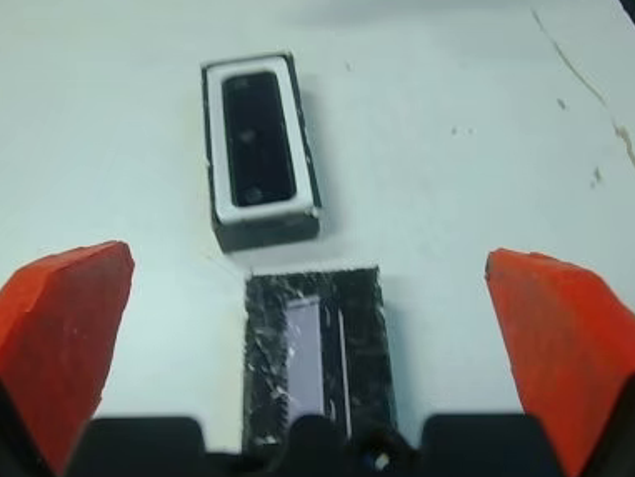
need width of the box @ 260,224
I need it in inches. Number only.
2.0
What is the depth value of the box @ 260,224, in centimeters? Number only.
23.8
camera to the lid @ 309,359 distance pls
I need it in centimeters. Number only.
18.9
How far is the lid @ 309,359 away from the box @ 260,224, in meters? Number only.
0.080
